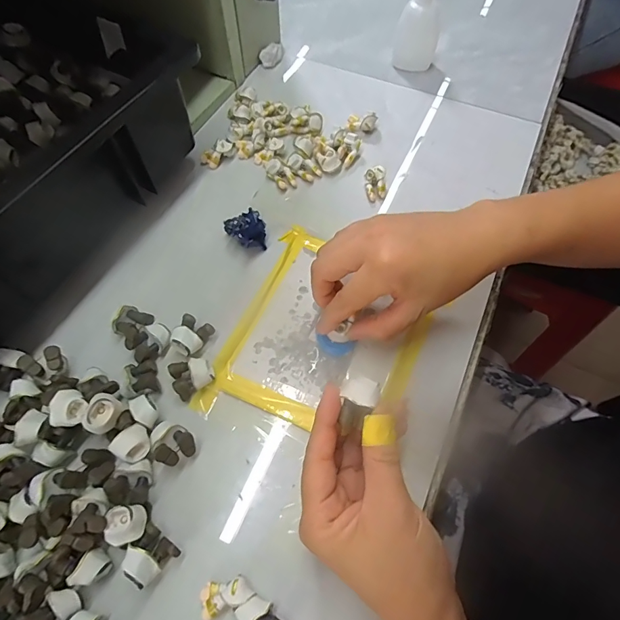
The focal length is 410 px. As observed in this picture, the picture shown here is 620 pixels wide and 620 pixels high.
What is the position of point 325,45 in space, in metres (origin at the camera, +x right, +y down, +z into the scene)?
(0.018, -0.317, 0.487)

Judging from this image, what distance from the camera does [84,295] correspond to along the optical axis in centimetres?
33.9

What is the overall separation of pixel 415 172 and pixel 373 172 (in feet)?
0.16

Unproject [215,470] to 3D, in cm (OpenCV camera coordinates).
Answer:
(-6.3, 10.7, 27.0)

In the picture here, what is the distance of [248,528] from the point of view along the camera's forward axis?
253 millimetres

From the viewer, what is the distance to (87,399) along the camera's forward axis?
0.855 feet

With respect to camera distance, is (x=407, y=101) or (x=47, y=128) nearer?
(x=47, y=128)

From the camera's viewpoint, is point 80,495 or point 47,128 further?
point 47,128

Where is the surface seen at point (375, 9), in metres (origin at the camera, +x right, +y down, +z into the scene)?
(0.085, -0.388, 0.524)

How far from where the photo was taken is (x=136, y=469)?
0.840 ft

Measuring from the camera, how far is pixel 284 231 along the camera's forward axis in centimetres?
35.5

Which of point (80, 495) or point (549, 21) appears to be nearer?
point (80, 495)

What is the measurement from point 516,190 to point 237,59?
1.010 ft

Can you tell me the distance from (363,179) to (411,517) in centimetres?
28.7

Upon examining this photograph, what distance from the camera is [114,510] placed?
237 millimetres

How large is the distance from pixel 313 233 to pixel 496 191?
17.9 cm

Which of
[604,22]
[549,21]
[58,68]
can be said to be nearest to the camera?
[58,68]

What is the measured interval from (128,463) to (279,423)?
0.10m

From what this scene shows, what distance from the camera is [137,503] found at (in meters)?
0.25

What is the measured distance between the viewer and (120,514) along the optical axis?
0.783 ft

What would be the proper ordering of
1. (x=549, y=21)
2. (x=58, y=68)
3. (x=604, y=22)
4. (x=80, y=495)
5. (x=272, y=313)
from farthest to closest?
(x=604, y=22) → (x=549, y=21) → (x=58, y=68) → (x=272, y=313) → (x=80, y=495)

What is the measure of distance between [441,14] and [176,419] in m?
0.54

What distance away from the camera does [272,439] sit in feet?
0.91
